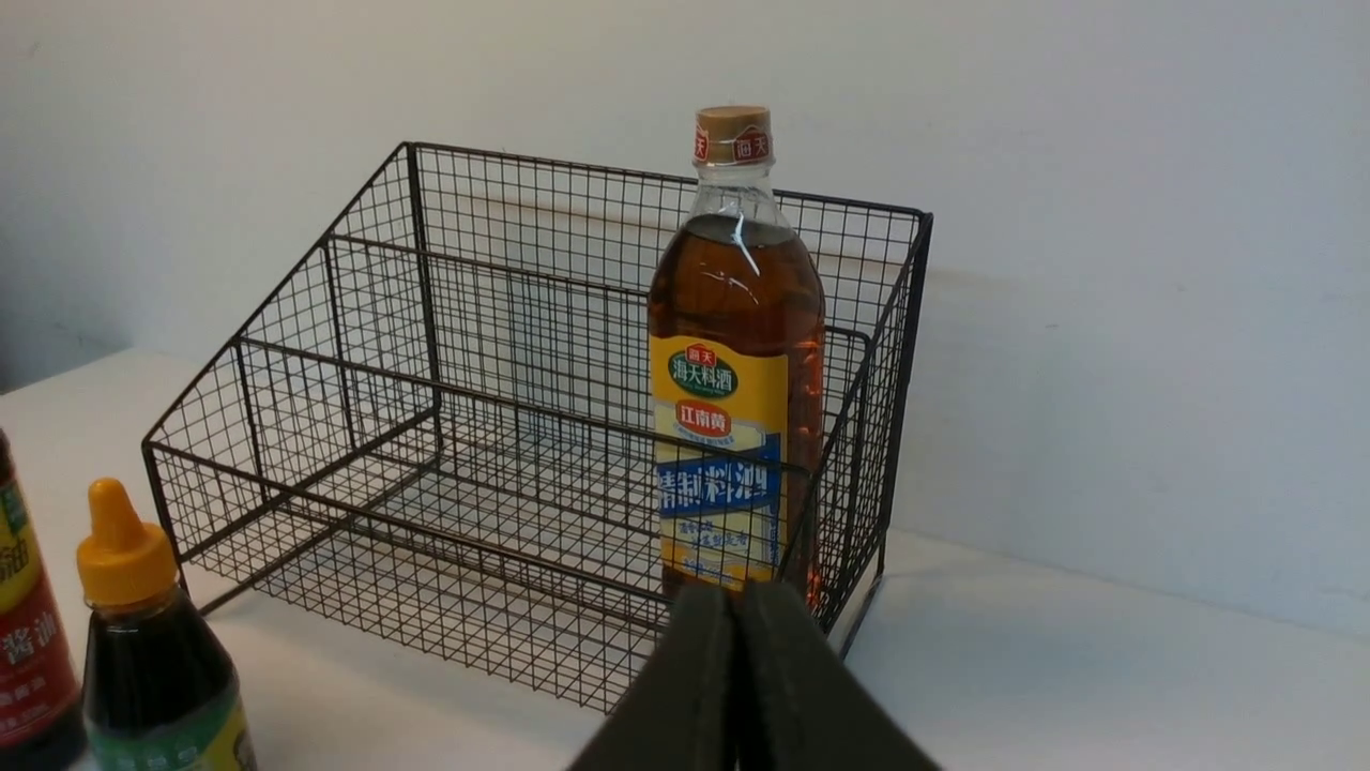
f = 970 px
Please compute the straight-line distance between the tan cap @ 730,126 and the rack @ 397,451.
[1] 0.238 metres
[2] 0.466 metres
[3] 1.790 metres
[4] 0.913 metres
2
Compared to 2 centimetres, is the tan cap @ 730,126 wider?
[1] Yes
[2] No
1
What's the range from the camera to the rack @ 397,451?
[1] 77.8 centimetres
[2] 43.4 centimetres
1
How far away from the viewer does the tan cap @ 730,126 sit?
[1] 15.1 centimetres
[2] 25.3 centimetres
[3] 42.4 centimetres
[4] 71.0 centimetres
3
